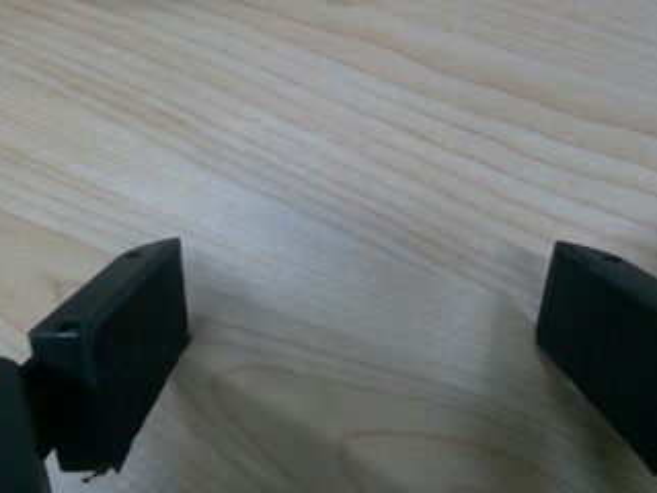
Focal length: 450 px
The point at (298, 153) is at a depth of 5 in.
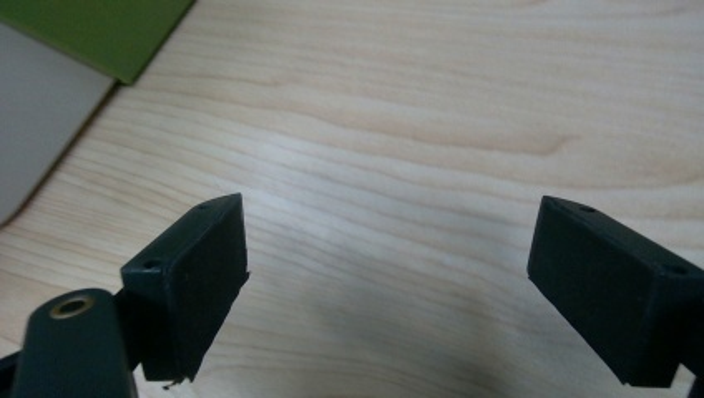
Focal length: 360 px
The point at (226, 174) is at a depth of 6 in.
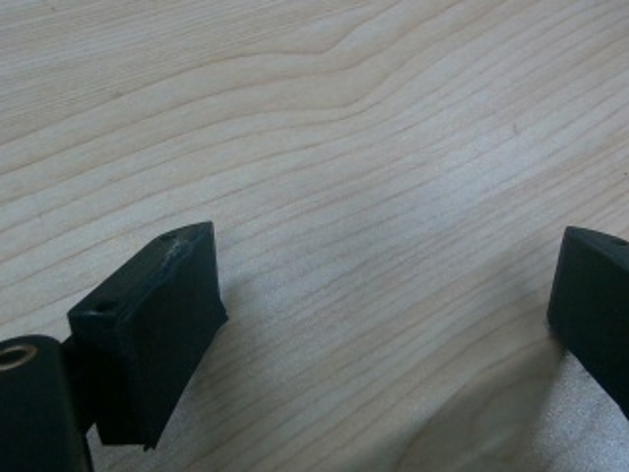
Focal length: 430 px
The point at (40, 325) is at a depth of 4 in.
